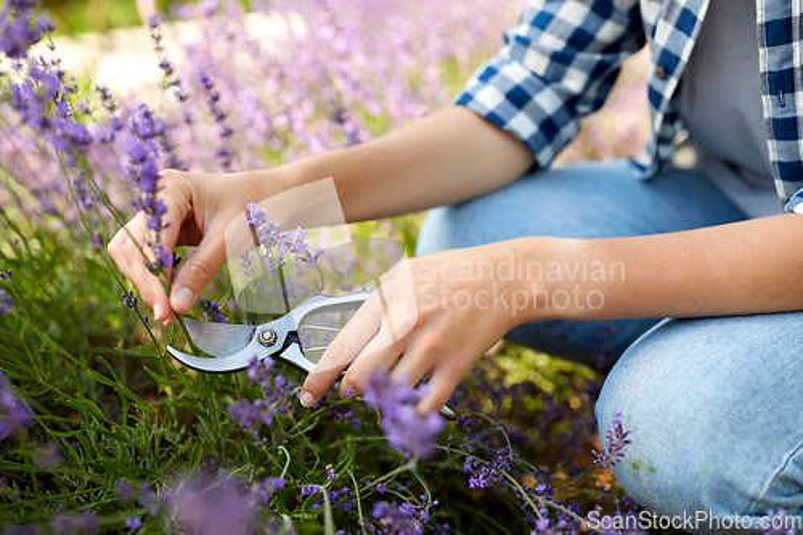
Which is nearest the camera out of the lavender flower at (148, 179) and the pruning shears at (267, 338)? It's the lavender flower.
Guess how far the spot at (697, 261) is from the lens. Roughly 528 millimetres from the viewpoint.
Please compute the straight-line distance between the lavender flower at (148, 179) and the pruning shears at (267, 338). I'd say 155 millimetres.
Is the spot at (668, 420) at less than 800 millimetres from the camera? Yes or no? Yes.
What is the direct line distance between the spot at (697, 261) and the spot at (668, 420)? Around 118 millimetres, point to point.
